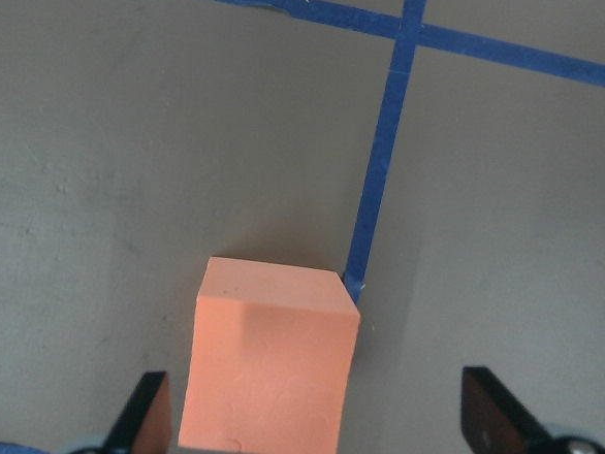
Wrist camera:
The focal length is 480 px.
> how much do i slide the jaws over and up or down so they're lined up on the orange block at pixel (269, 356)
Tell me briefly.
Roughly 1.5 centimetres left and 0.2 centimetres up.
